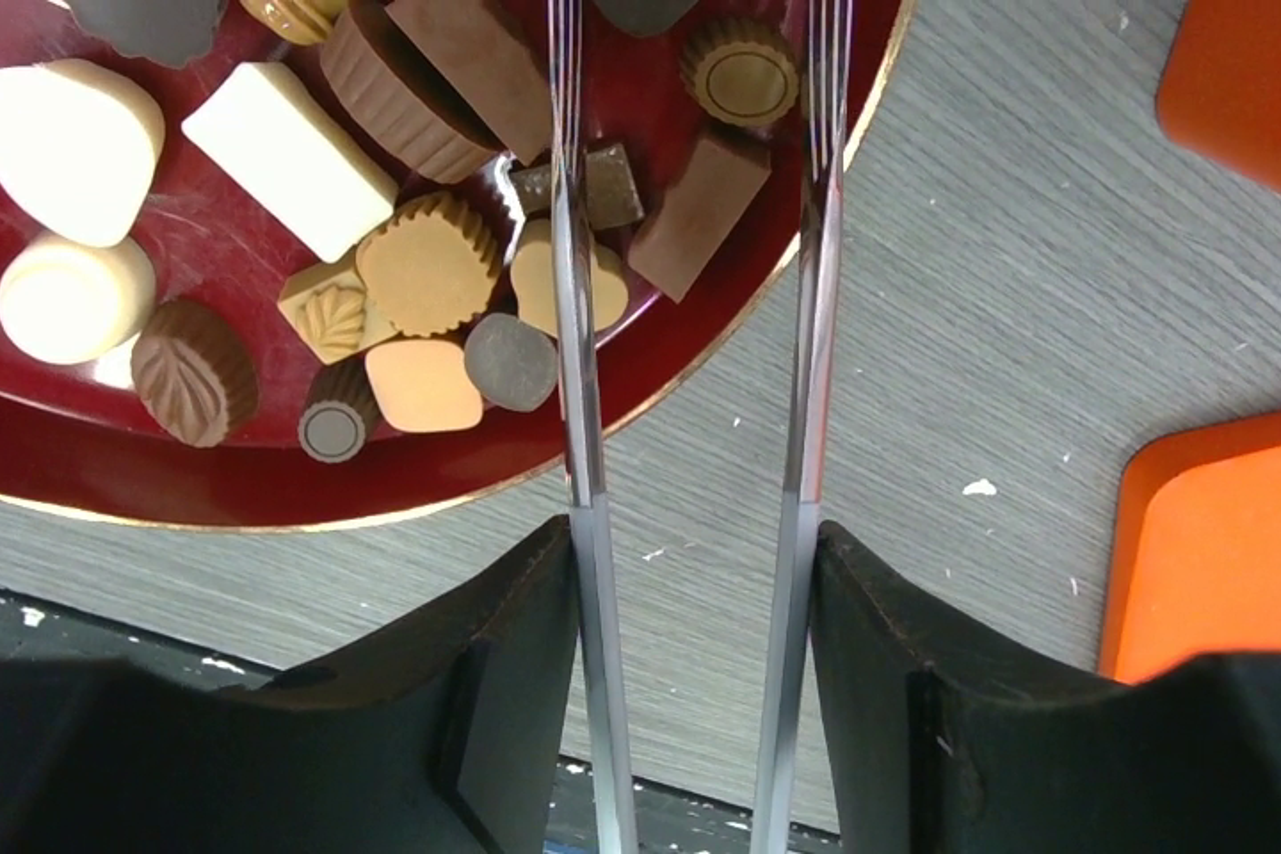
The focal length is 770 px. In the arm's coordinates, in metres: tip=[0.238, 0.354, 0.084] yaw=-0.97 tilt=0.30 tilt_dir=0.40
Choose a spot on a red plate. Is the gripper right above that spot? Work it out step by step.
Red plate: at (68, 449)
Spot straight below the gripper: (677, 359)
Offset right in the image ≈ -0.159 m
Offset up in the image ≈ -0.014 m
Image right, in the arm's axes = (cos(yaw), sin(yaw)) = (cos(-0.97), sin(-0.97)) = (0.565, -0.825)
Image up, in the arm's axes = (-sin(yaw), cos(yaw)) = (0.825, 0.565)
Move = offset right × image right + offset up × image up = -0.159 × (0.565, -0.825) + (-0.014) × (0.825, 0.565) = (-0.101, 0.123) m
New position = tip + move = (0.238, 0.354) + (-0.101, 0.123) = (0.137, 0.477) m
Distance to move = √((-0.101)² + 0.123²) = 0.159 m
Lined up (within 0.02 m)? 0.159 ≥ 0.02, so no
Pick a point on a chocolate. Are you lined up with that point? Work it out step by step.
Chocolate: at (189, 363)
Spot straight below the gripper: (677, 359)
Offset right in the image ≈ -0.116 m
Offset up in the image ≈ 0.013 m
Image right, in the arm's axes = (cos(yaw), sin(yaw)) = (cos(-0.97), sin(-0.97)) = (0.565, -0.825)
Image up, in the arm's axes = (-sin(yaw), cos(yaw)) = (0.825, 0.565)
Move = offset right × image right + offset up × image up = -0.116 × (0.565, -0.825) + 0.013 × (0.825, 0.565) = (-0.055, 0.103) m
New position = tip + move = (0.238, 0.354) + (-0.055, 0.103) = (0.183, 0.457) m
Distance to move = √((-0.055)² + 0.103²) = 0.117 m
Lined up (within 0.02 m)? 0.117 ≥ 0.02, so no
